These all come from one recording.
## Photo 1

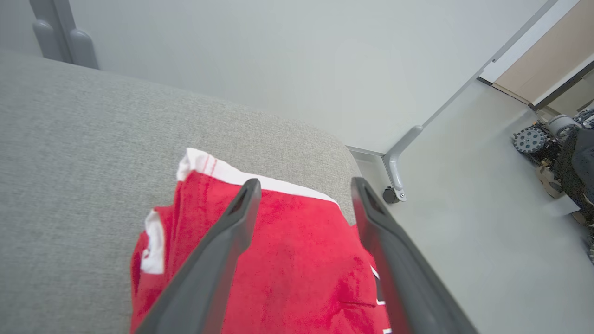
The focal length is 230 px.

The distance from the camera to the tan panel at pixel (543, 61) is 256.6cm.
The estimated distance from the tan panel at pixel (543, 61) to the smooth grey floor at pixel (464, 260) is 326.0cm.
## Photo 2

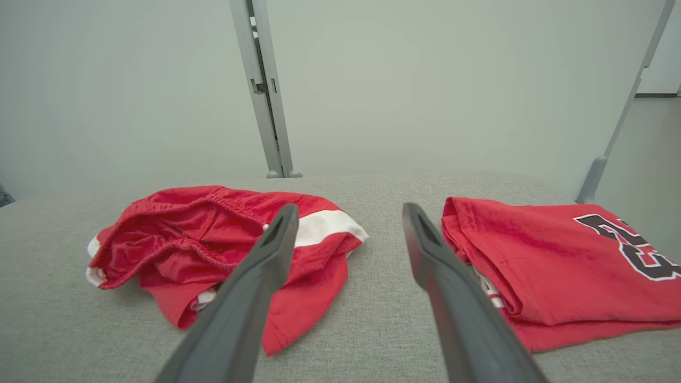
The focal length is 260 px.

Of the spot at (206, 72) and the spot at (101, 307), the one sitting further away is the spot at (206, 72).
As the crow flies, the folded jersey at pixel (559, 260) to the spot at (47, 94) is 120.2cm.
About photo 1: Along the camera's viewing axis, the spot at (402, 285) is 6.1cm out.
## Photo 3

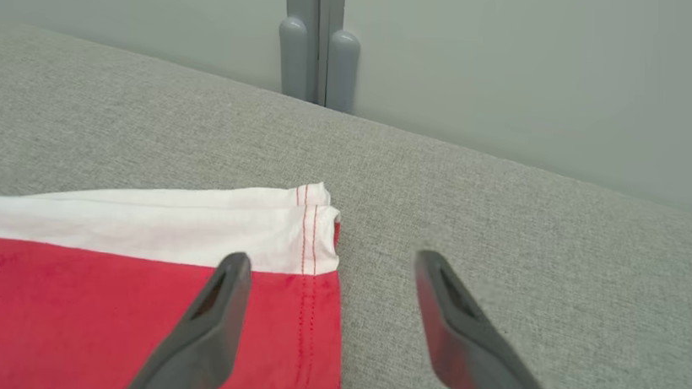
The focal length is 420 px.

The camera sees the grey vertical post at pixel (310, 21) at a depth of 55.4cm.
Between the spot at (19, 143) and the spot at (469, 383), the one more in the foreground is the spot at (469, 383).
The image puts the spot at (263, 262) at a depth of 19.1cm.
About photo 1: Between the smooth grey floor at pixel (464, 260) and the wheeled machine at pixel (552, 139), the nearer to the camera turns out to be the smooth grey floor.
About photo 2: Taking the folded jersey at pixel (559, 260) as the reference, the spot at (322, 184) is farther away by 20.1cm.
